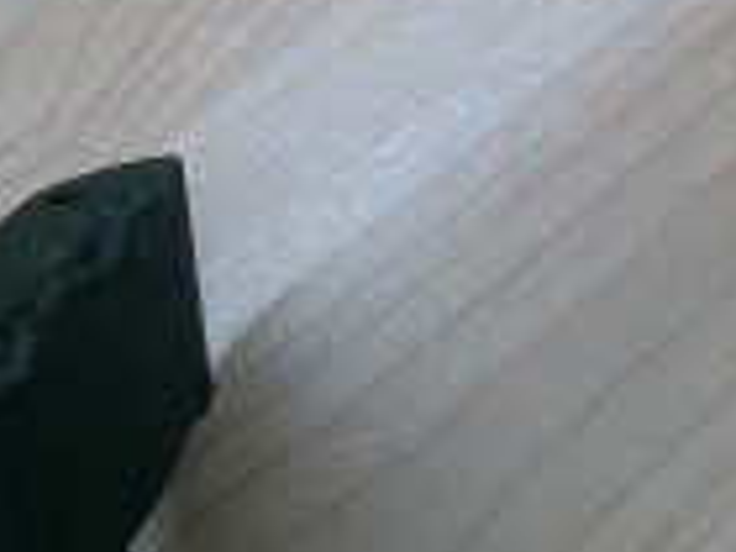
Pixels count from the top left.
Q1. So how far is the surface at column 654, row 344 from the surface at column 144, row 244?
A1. 4.5 cm

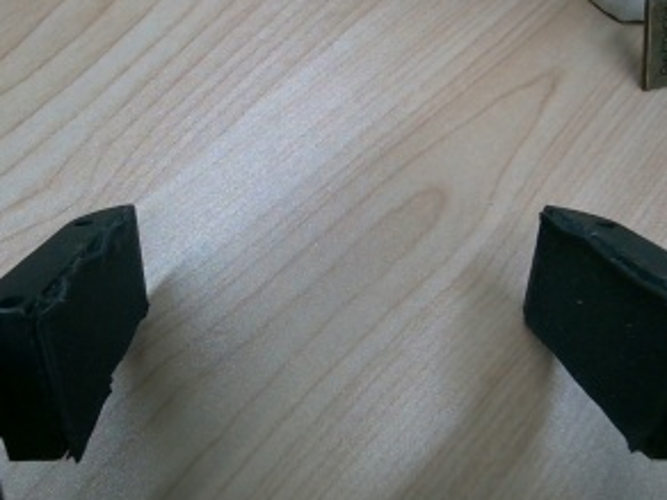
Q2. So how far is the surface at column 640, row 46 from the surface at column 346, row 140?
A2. 8.7 cm

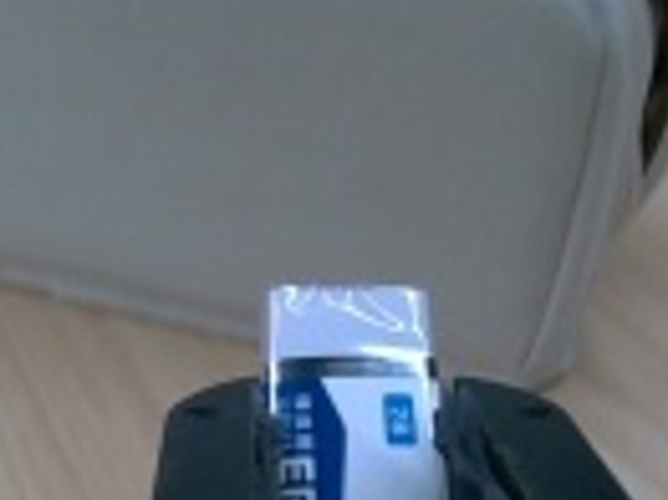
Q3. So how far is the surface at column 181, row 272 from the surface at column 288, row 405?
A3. 14.0 cm

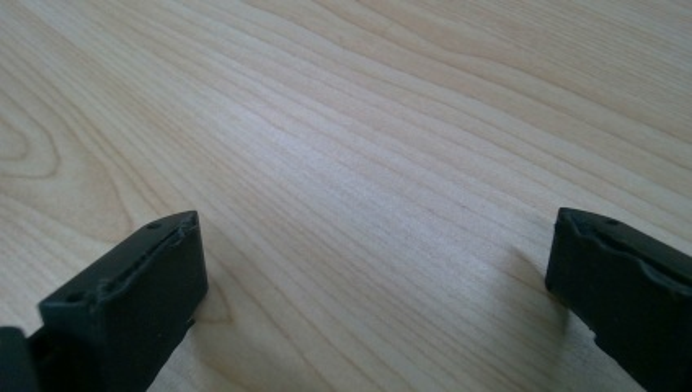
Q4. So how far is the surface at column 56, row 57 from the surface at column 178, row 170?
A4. 7.7 cm

